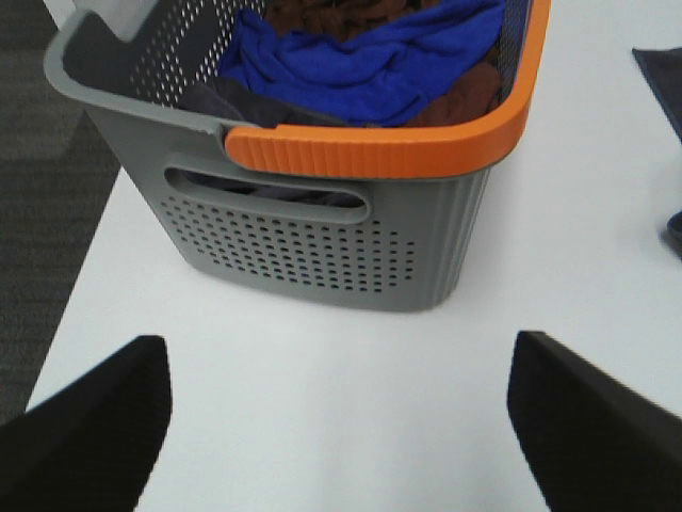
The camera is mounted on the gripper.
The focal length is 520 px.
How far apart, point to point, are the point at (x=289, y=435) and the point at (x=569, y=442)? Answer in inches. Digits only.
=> 11.3
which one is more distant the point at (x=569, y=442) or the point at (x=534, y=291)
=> point at (x=534, y=291)
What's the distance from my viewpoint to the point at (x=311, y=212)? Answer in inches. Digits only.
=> 11.7
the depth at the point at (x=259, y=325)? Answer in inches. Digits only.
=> 16.0
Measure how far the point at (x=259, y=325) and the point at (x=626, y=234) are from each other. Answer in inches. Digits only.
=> 11.9
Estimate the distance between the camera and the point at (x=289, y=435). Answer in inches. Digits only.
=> 14.0
